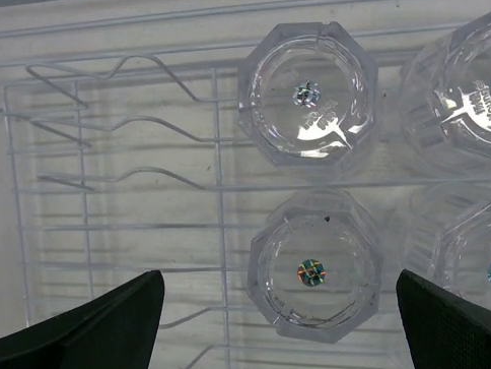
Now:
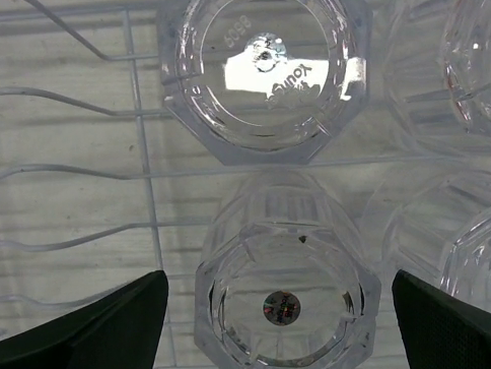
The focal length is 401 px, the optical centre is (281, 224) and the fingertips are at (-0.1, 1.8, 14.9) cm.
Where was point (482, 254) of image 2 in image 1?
[466, 238]
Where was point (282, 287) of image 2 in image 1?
[312, 256]
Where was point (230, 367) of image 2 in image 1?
[271, 315]
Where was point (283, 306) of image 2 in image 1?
[312, 271]
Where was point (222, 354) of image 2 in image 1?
[266, 304]
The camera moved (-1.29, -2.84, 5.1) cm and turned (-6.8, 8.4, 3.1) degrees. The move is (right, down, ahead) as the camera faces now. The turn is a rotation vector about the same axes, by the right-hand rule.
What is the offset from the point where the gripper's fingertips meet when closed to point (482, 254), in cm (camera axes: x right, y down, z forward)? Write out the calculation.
In image 1: (466, 238)
Lens distortion: small
With the camera's turn undone = (466, 238) rotated by (6.8, -8.4, -3.1) degrees = (399, 183)
Parallax in x = 399 - 482 = -83 px
Pixels from centre = 399 - 281 = 118 px
Depth = (focal length * move right - pixels from centre * move ahead) / parallax = (401 * (-1.29) - 118 * 5.1) / (-83) = (-517.29 - 601.8) / (-83) = -1119.09 / (-83) = 13.5 cm
Right of the camera = (x - centre x) * depth / focal length = (482 - 281) * 13.5 / 401 = 6.8 cm
Down from the camera = (y - centre y) * depth / focal length = (254 - 224) * 13.5 / 401 = 1.0 cm
From the fingertips = (right, down, depth) - fingertips = (6.8, 1.0, 13.5) - (-0.1, 1.8, 14.9) = (6.9, -0.8, -1.4) cm
If I closed now, would that point be between the fingertips? no
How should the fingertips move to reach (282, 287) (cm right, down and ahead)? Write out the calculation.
In image 1: (312, 256)
Lens distortion: small
With the camera's turn undone = (312, 256) rotated by (6.8, -8.4, -3.1) degrees = (253, 208)
Parallax in y = 208 - 287 = -79 px
Pixels from centre = 208 - 224 = -16 px
Depth = (focal length * move down - pixels from centre * move ahead) / parallax = (401 * (-2.84) - (-16) * 5.1) / (-79) = (-1138.84 - (-81.6)) / (-79) = -1057.24 / (-79) = 13.4 cm
Right of the camera = (x - centre x) * depth / focal length = (282 - 281) * 13.4 / 401 = 0.0 cm
Down from the camera = (y - centre y) * depth / focal length = (287 - 224) * 13.4 / 401 = 2.1 cm
From the fingertips = (right, down, depth) - fingertips = (0.0, 2.1, 13.4) - (-0.1, 1.8, 14.9) = (0.1, 0.3, -1.5) cm
If I closed now, would that point be between the fingertips? yes
